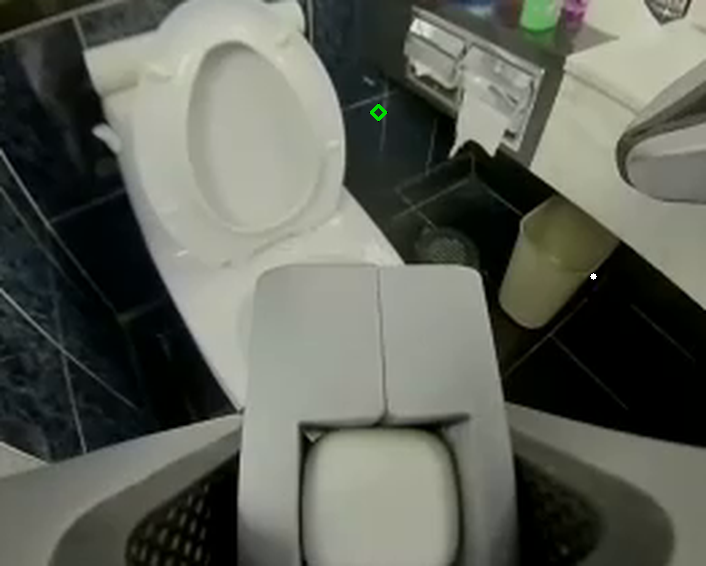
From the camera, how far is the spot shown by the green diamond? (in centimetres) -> 108.8
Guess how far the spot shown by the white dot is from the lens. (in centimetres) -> 119.9
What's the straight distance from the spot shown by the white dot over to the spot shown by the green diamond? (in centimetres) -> 85.5
